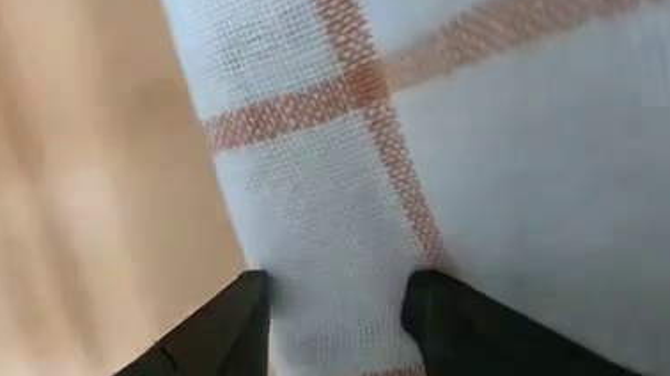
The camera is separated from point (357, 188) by 112 millimeters.
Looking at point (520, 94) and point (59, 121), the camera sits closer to point (520, 94).
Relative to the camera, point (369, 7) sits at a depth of 105 millimeters.
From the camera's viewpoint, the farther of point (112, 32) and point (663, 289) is point (112, 32).
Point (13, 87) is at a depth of 155 millimeters.
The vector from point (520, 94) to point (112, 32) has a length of 96 millimeters.
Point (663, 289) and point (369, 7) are 70 millimeters apart.
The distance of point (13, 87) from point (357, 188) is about 108 millimeters.
